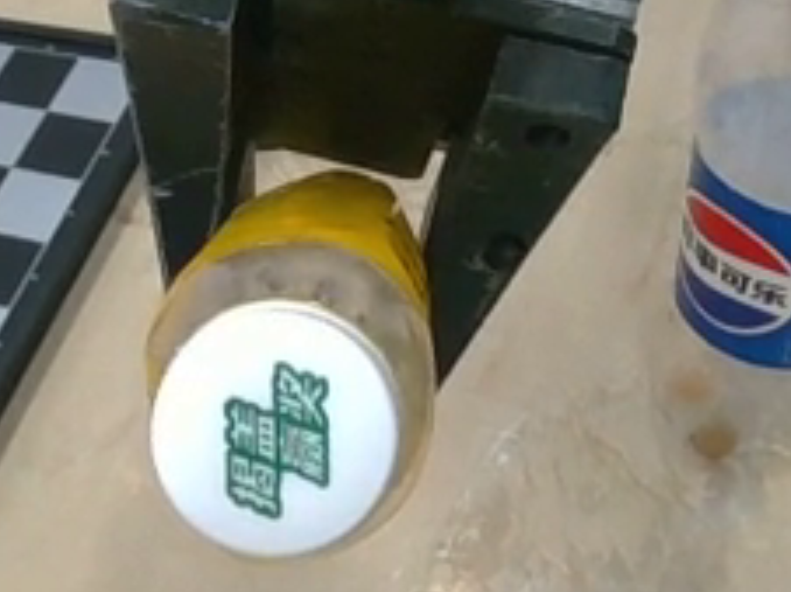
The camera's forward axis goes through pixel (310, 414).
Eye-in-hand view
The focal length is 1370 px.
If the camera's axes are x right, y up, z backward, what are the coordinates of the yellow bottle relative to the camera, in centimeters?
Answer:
-0.2, 0.8, -15.8
